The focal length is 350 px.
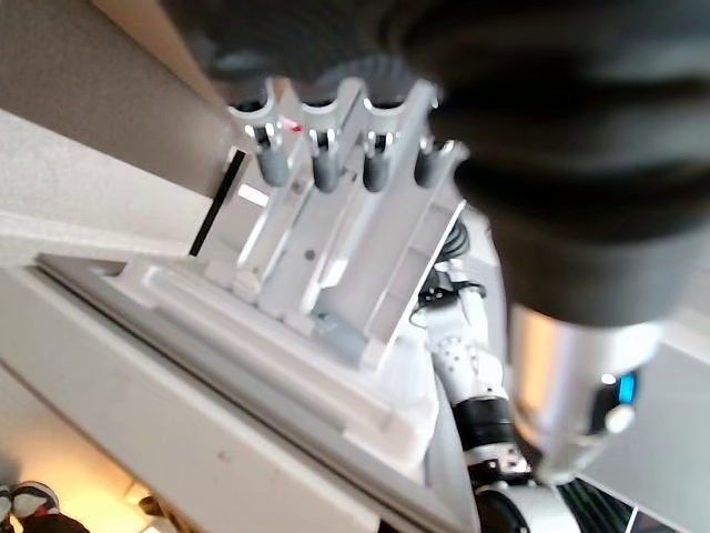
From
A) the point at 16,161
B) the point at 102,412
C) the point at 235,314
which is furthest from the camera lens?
the point at 16,161

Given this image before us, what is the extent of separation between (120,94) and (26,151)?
21.6 centimetres

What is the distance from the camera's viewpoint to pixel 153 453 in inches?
7.08

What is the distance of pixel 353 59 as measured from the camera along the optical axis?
6.9 centimetres

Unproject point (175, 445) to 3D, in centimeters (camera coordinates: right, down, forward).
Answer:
(-9.6, 8.1, 17.8)

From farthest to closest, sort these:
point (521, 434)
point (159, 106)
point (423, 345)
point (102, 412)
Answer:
point (159, 106) > point (423, 345) > point (102, 412) > point (521, 434)

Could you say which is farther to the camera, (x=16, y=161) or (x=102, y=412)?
(x=16, y=161)

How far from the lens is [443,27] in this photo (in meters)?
0.052

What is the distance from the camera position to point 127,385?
0.614 ft

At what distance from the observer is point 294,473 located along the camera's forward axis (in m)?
0.167

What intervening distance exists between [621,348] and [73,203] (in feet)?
3.288

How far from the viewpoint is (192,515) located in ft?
0.567

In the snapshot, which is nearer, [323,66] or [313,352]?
[323,66]

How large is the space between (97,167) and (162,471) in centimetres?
85.7

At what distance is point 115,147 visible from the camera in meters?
0.785

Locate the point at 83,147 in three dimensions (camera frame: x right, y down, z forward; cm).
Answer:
(-58.4, -29.3, 72.7)

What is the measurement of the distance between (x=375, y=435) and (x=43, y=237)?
90.0 cm

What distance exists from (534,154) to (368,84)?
0.056m

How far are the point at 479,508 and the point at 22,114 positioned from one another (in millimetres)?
891

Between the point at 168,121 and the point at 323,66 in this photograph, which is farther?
the point at 168,121

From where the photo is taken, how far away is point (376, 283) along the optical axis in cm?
25.0

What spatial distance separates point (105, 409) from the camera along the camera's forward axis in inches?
7.37

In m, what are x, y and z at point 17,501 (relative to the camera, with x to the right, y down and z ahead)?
(-0.898, 0.556, 0.884)
